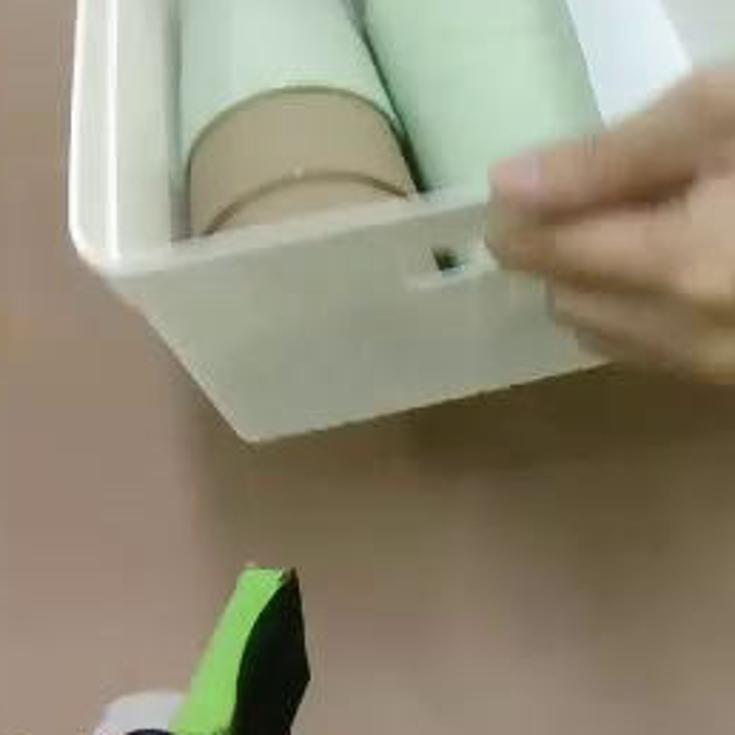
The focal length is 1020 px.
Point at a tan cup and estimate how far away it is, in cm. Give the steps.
Location: (286, 141)
Opposite edges: (190, 172), (392, 134)
Size in pixels = sqrt((392 - 190)^2 + (172 - 134)^2) = 206 px
True size: about 6.9 cm
Depth = focal length * true size / size in pixels = 1020 * 6.9 / 206 = 34.2 cm
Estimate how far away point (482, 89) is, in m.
0.345
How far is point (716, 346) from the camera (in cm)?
27.4
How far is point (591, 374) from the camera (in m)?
0.512
